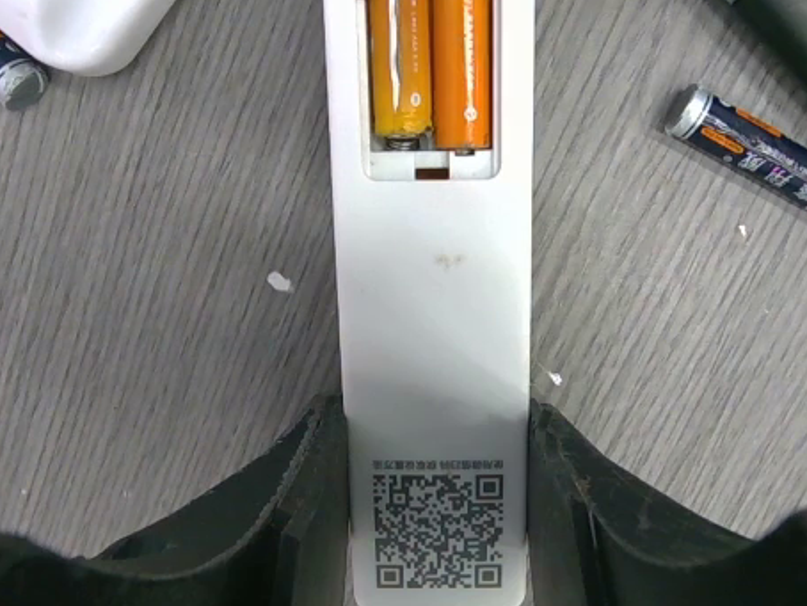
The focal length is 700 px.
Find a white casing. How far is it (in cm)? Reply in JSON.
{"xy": [431, 253], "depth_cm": 12.3}
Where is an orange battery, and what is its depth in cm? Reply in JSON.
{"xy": [471, 77], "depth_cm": 11.6}
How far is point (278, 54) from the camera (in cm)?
13.5
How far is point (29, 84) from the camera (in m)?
0.130
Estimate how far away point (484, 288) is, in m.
0.125
